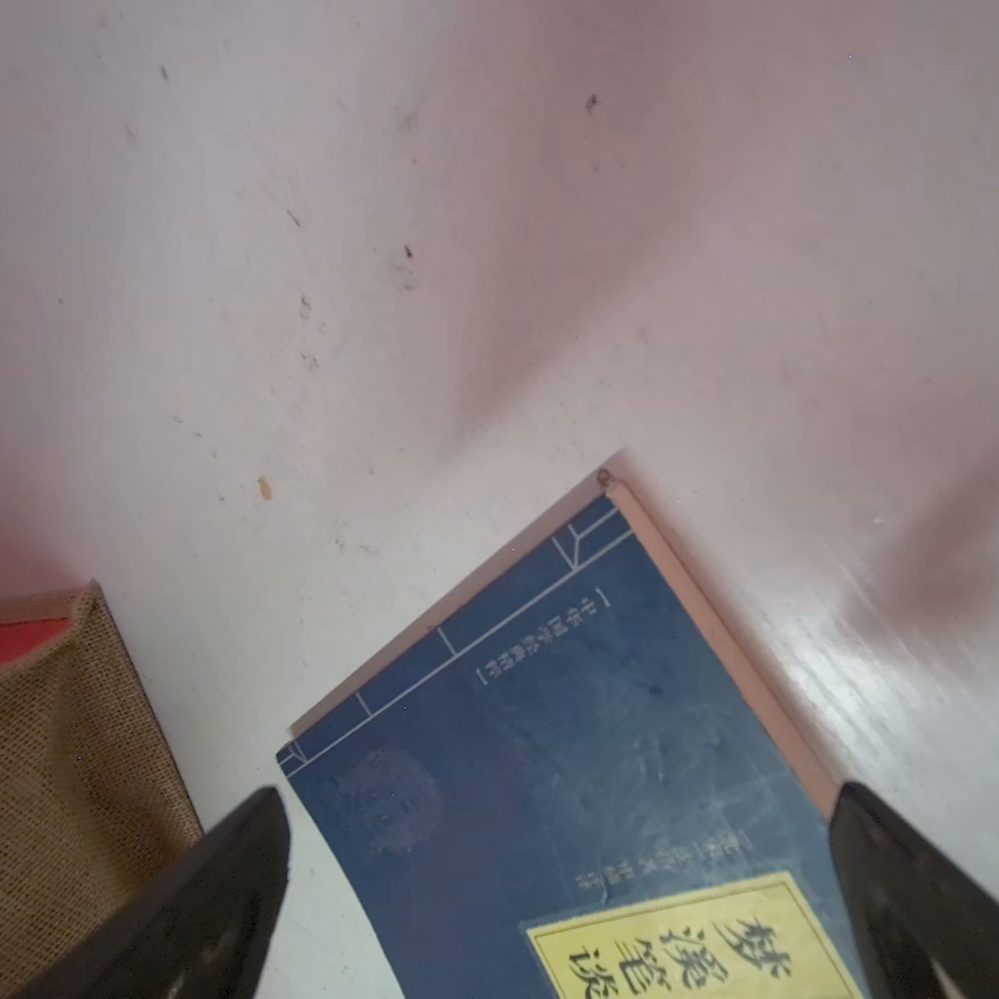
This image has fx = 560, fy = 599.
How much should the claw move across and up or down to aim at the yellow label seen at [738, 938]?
Adjust 46 millimeters right and 76 millimeters down.

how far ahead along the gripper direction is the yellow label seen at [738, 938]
22 millimeters forward.

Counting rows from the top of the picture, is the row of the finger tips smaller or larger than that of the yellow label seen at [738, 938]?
The row number is smaller for the finger tips.

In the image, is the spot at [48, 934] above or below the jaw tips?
In the image, the spot at [48, 934] is below the jaw tips.

